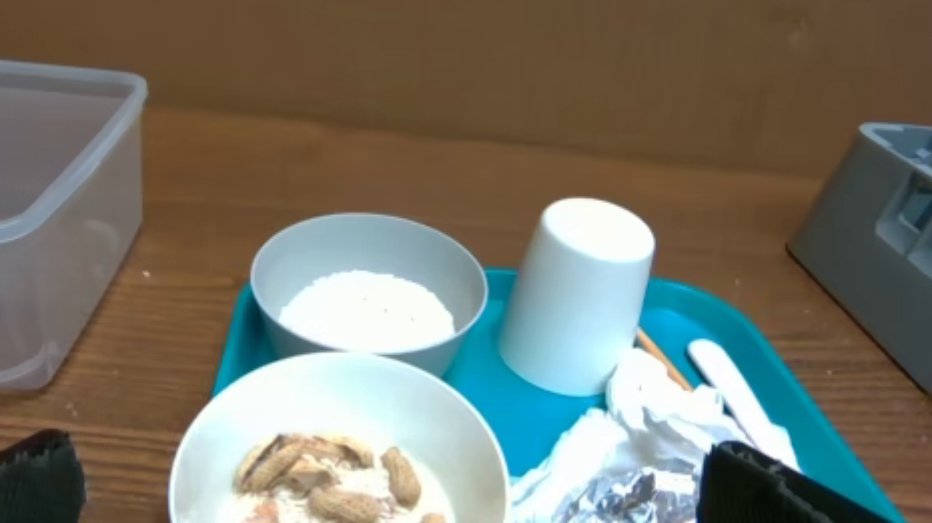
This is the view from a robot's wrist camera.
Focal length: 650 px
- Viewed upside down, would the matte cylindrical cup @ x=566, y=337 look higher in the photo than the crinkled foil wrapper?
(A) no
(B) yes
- A
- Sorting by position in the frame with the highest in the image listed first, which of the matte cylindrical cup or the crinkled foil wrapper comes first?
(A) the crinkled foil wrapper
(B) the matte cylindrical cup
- B
